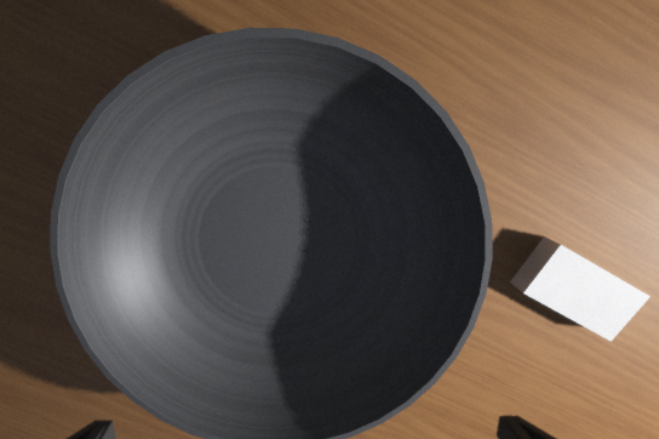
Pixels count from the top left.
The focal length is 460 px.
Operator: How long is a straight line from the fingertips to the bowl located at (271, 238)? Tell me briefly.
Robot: It's 15.3 cm.
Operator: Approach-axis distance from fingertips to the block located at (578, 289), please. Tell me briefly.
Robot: 14.2 cm or so.
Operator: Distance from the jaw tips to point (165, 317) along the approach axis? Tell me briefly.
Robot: Still 13.9 cm.
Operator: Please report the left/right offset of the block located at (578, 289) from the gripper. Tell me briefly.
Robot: From here, 14.2 cm right.
